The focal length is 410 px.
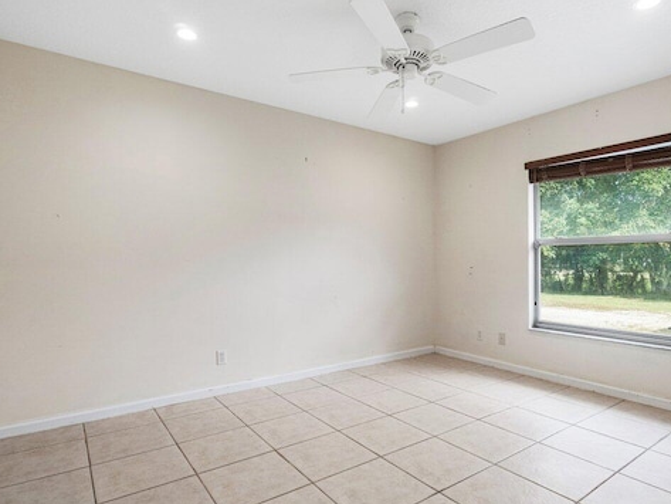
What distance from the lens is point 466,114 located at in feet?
12.8

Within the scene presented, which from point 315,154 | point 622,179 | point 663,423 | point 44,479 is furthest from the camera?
point 315,154

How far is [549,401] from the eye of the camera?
3.17 meters

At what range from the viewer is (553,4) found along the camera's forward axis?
87.7 inches

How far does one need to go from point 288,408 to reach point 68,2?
288cm

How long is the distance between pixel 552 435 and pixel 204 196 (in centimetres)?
311

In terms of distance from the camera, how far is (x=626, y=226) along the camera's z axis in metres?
3.33

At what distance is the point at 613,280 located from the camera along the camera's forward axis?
11.2 ft

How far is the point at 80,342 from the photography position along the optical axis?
9.74 feet

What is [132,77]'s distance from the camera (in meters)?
3.22

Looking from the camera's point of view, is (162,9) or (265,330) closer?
(162,9)

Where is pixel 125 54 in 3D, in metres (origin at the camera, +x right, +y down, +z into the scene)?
(-1.41, -1.33, 2.96)

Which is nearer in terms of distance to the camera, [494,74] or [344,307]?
[494,74]

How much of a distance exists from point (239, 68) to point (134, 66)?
2.45 feet

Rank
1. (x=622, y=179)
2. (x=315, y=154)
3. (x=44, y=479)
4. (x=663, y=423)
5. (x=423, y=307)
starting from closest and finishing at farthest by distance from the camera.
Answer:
(x=44, y=479), (x=663, y=423), (x=622, y=179), (x=315, y=154), (x=423, y=307)

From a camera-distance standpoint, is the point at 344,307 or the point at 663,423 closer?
the point at 663,423

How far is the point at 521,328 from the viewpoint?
396cm

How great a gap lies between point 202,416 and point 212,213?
1589 mm

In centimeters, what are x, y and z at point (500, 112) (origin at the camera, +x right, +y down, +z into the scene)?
(155, -130, 383)

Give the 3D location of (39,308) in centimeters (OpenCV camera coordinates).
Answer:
(-194, 38, 285)

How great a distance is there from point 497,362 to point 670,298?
166cm

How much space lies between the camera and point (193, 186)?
11.3ft

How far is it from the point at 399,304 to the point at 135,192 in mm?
2857
